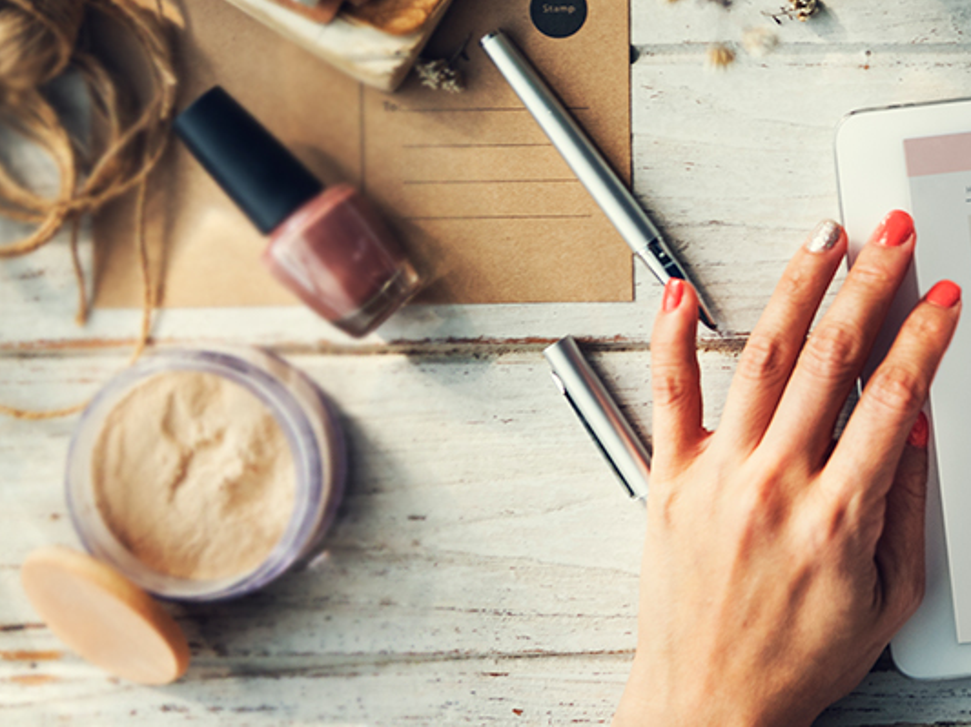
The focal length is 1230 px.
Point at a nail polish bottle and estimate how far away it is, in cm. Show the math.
Position in the image: (303, 217)
Endpoints: (192, 102), (390, 314)
Size in pixels = √((390 - 192)² + (314 - 102)²) = 290 px
True size ≈ 8.1 cm
Distance from the camera = focal length × true size / size in pixels = 1230 × 8.1 / 290 = 34.4 cm
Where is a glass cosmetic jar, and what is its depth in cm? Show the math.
Position in the image: (296, 445)
Endpoints: (70, 507), (343, 434)
Size in pixels = √((343 - 70)² + (507 - 434)²) = 283 px
True size ≈ 8.2 cm
Distance from the camera = focal length × true size / size in pixels = 1230 × 8.2 / 283 = 35.6 cm
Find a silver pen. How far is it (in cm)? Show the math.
Position in the image: (594, 170)
Endpoints: (487, 35), (718, 330)
Size in pixels = √((718 - 487)² + (330 - 35)²) = 375 px
True size ≈ 11.0 cm
Distance from the camera = focal length × true size / size in pixels = 1230 × 11.0 / 375 = 36.1 cm
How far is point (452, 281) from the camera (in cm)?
37.2
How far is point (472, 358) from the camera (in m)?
0.376
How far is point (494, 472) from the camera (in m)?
0.379
